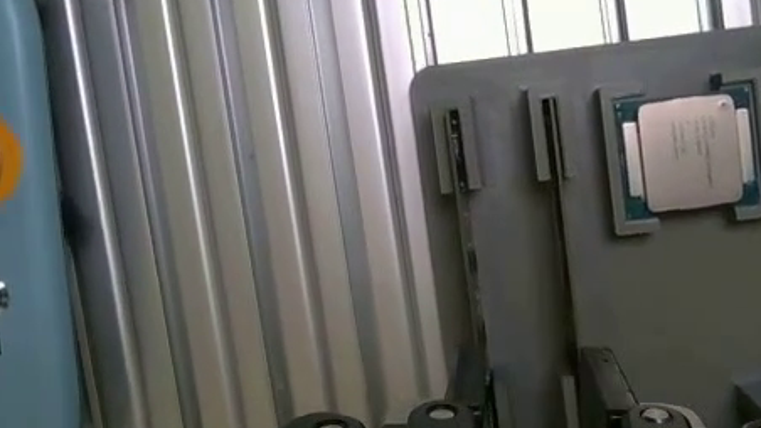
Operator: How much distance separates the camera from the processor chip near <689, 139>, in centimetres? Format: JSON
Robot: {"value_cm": 25.3}
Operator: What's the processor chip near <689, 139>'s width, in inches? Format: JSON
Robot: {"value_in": 1.5}
